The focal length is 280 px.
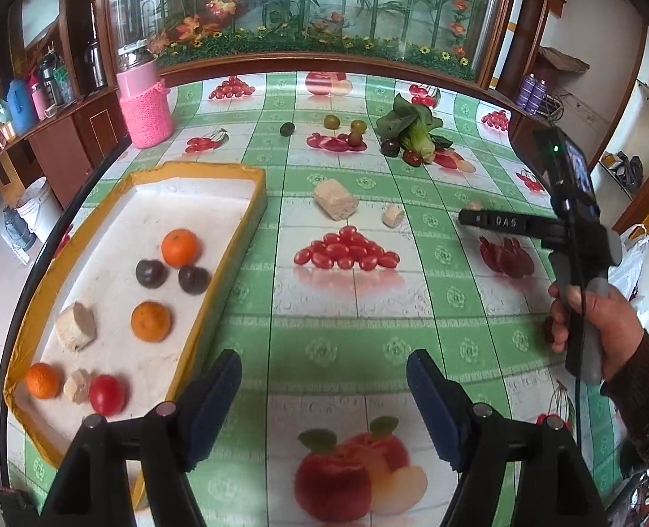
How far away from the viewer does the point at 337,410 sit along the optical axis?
167 mm

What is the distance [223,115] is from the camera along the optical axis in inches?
16.77

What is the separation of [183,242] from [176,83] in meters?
1.173

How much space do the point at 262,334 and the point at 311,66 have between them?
1147 mm

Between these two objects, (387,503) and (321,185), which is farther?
(321,185)

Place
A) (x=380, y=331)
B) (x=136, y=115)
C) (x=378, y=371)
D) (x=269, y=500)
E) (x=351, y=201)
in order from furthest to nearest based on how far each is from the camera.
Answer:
(x=136, y=115)
(x=351, y=201)
(x=380, y=331)
(x=378, y=371)
(x=269, y=500)

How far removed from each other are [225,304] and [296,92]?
444 millimetres

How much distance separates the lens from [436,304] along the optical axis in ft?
0.743

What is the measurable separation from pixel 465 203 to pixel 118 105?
1.481 m

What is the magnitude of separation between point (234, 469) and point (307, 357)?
0.096 m

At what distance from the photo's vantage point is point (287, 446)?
0.486ft

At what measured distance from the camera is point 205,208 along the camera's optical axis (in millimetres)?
270

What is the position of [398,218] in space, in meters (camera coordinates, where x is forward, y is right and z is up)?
(0.269, 0.074, 0.046)

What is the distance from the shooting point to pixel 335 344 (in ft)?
0.649

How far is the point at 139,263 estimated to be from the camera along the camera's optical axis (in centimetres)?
20.0

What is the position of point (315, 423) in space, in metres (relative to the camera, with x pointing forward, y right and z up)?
(0.160, -0.006, -0.105)

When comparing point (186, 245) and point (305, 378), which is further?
point (186, 245)

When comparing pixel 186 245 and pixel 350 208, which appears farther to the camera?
pixel 350 208

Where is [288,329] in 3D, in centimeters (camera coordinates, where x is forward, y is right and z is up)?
(20.2, -2.7, -4.9)

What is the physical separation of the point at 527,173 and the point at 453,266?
1.254ft

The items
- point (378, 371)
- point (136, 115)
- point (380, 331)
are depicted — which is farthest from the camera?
point (136, 115)

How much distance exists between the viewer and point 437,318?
21.8cm

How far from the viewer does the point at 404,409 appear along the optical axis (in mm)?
170
